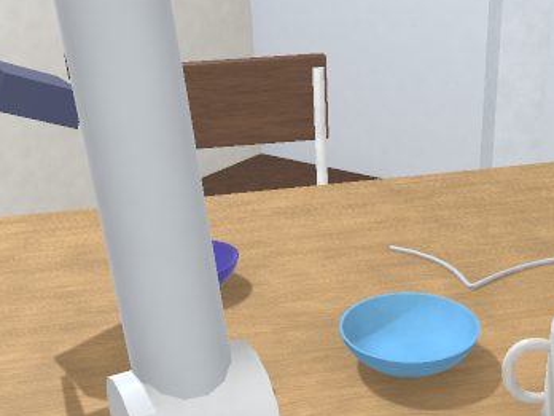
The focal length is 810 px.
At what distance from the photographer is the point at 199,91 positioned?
1.989 m

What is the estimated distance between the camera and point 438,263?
965 millimetres

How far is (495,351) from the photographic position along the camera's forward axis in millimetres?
778

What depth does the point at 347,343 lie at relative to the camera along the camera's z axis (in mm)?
739

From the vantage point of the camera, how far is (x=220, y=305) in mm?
488

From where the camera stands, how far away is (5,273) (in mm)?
1016

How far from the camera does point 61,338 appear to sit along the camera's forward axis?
85.5 centimetres

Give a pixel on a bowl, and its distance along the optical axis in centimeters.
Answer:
(409, 333), 80.9 centimeters
